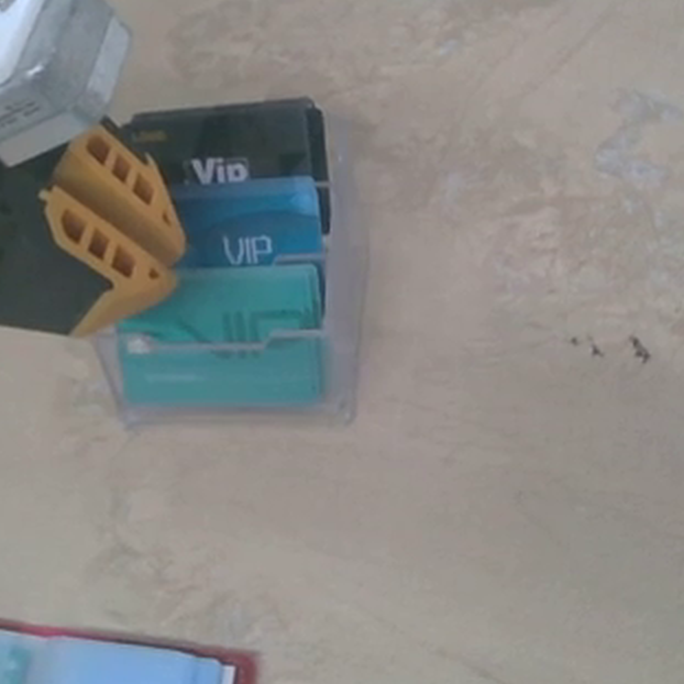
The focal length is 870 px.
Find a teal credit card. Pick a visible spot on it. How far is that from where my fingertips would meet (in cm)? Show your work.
Where the fingertips would meet: pixel (282, 599), depth ≈ 9.4 cm
Teal credit card: pixel (245, 309), depth ≈ 35.8 cm
Forward = object depth - fingertip depth = 35.8 - 9.4 = 26.4 cm
Right of the fingertips ≈ -1.4 cm
Down from the fingertips ≈ -2.5 cm
Distance = √(forward² + right² + down²) = √(26.4² + (-1.4)² + (-2.5)²) = 26.6 cm
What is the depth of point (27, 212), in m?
0.274
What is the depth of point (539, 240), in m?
0.389
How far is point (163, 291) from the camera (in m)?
0.315
